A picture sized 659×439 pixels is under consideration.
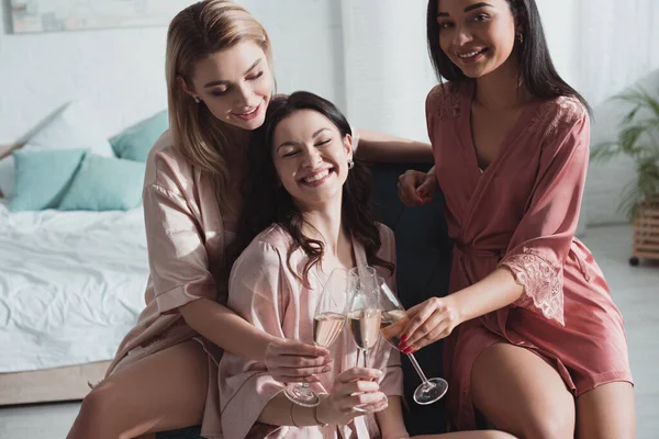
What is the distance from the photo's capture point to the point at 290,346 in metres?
1.70

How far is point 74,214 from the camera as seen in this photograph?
4.66 m

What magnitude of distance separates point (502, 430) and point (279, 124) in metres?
0.84

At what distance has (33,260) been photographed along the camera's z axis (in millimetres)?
3811

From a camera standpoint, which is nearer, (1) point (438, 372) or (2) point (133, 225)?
(1) point (438, 372)

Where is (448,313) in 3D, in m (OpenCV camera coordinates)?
(0.23, 0.18, 1.72)

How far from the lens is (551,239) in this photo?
193cm

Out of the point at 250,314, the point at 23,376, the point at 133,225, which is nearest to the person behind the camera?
the point at 250,314

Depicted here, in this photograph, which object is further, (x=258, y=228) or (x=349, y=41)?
(x=349, y=41)

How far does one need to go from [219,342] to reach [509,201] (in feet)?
2.36

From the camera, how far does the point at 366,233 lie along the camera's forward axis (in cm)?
218

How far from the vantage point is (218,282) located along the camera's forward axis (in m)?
2.11

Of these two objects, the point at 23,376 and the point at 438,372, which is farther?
the point at 23,376

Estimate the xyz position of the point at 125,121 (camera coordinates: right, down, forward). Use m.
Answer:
(-1.28, -0.62, 5.61)

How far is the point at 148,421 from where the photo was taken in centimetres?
192

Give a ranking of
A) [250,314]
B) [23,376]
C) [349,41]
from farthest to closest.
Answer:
[349,41], [23,376], [250,314]

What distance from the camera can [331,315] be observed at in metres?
1.58

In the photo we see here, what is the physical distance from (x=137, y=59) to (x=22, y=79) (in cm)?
71

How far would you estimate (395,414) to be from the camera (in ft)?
6.47

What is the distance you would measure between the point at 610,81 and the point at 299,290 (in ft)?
13.9

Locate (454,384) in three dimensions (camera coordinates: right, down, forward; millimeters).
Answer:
(282, 373, 2023)

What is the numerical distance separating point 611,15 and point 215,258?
4.31 metres

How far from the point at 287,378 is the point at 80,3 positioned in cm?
436
